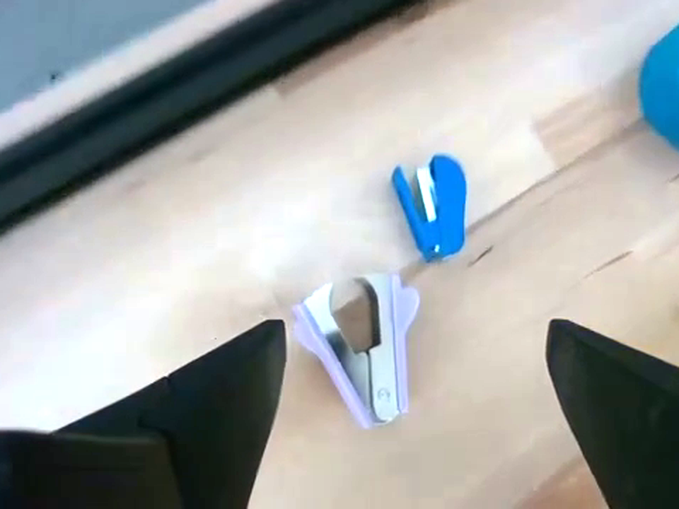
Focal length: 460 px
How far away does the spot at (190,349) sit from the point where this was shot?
18.1 cm

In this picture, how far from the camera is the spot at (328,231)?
18.6 cm

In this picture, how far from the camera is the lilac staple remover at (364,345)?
18.1 cm

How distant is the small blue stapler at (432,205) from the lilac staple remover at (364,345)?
6.1 cm

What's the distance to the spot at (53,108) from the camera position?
19.3 cm

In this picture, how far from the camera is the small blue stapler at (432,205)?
17.3 cm

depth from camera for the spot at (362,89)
19.4 cm

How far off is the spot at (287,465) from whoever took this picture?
17.6 cm

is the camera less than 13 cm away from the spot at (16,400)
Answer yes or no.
no

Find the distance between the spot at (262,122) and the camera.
19.2 cm

